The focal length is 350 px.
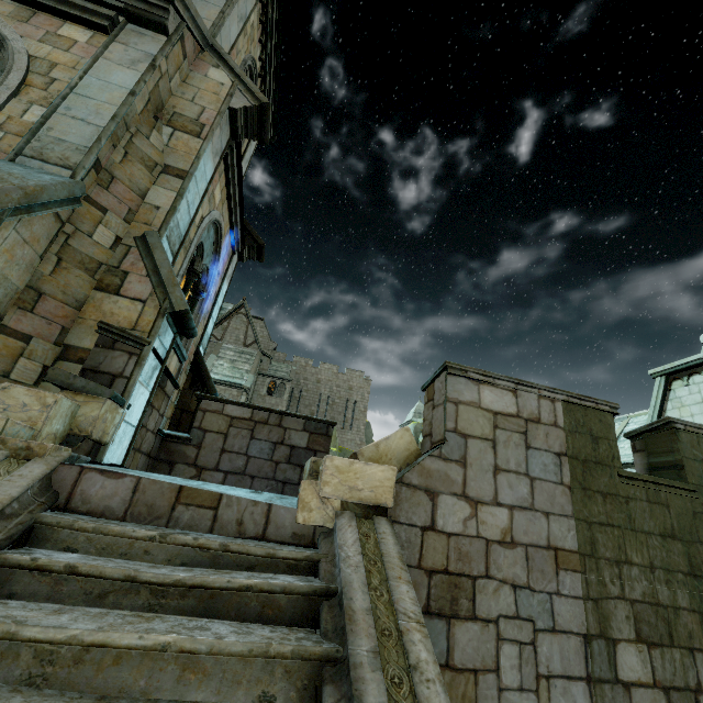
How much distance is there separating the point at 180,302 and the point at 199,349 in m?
4.28

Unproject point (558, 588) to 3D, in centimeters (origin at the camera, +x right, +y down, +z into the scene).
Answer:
(200, 229, 340)

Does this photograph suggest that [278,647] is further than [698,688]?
No

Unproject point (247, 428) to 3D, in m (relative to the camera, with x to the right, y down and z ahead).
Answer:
(-1.95, 1.45, 6.59)

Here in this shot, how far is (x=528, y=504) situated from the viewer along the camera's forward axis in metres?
3.66

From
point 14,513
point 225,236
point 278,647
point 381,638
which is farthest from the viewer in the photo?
point 225,236

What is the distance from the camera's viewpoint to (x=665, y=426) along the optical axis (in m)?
4.64

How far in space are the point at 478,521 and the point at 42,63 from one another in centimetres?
833

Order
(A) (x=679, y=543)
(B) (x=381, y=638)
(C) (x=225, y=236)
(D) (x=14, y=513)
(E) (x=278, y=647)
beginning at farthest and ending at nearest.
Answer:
1. (C) (x=225, y=236)
2. (A) (x=679, y=543)
3. (D) (x=14, y=513)
4. (B) (x=381, y=638)
5. (E) (x=278, y=647)

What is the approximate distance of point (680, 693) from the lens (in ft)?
10.8

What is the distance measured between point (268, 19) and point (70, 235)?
33.4ft

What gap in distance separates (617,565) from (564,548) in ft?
2.13

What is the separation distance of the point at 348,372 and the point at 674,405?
32904mm

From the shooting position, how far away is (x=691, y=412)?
11133 millimetres

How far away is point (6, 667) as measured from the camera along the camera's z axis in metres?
1.71

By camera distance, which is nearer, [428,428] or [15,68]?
[428,428]

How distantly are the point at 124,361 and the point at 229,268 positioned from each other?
20.0 feet

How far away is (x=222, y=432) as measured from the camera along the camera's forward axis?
646cm

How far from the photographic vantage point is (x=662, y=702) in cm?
323

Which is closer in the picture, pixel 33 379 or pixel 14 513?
pixel 14 513

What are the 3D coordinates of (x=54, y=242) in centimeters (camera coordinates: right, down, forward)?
(-370, -136, 438)

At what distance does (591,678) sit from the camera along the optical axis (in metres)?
3.17

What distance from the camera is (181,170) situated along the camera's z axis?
5.82 meters
